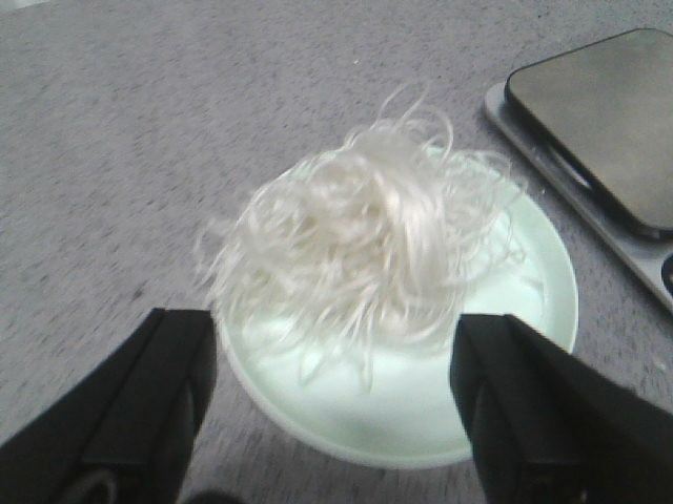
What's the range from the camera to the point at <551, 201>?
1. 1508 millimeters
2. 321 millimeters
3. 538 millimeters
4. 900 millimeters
2.
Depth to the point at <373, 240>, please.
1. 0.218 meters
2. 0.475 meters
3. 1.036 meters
1.
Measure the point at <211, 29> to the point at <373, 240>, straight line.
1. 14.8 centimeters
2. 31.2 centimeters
2.
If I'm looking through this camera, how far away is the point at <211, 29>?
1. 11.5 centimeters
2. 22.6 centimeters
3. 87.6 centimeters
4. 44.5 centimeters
4.
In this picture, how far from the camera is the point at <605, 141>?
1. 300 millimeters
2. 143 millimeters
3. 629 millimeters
1.
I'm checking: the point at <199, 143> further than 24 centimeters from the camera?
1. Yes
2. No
1.
